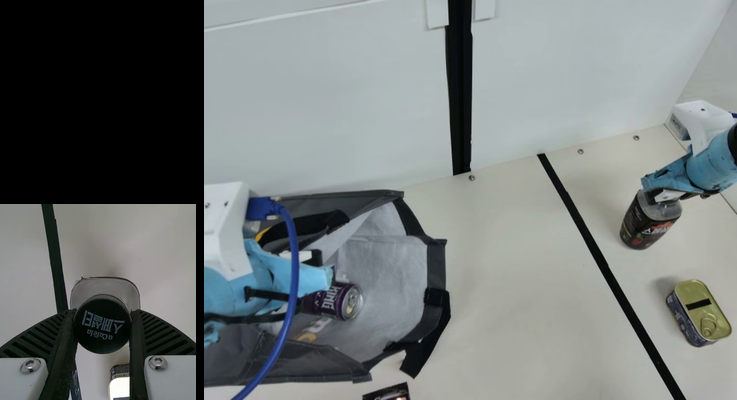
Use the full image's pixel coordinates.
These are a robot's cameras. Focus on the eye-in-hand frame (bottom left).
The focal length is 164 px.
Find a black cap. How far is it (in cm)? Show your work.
Position in the image: (101, 333)
Endpoints: (100, 353), (103, 295)
Size in the image = √((103 - 100)² + (353 - 295)²) = 58 px
Actual size ≈ 3.9 cm
Depth = focal length × actual size / size in the image = 164 × 3.9 / 58 = 11.0 cm
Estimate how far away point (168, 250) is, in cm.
28.1
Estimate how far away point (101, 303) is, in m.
0.10
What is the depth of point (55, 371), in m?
0.07
